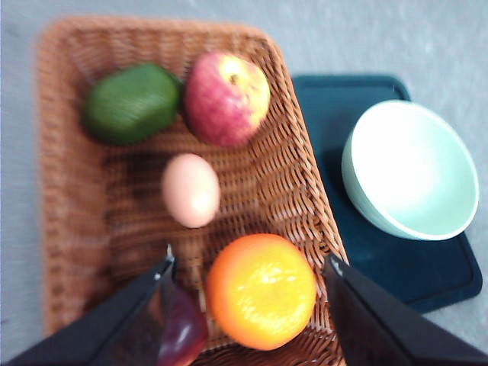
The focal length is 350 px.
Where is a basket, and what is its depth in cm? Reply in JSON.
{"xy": [109, 228], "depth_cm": 26.9}
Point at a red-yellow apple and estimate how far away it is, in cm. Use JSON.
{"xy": [227, 88], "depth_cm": 26.5}
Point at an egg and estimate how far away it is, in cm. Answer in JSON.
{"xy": [191, 190], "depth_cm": 26.4}
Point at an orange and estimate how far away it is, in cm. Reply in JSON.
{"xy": [261, 293], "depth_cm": 22.9}
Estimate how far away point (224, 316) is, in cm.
22.9
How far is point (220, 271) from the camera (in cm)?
23.9
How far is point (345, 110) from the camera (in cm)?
40.3
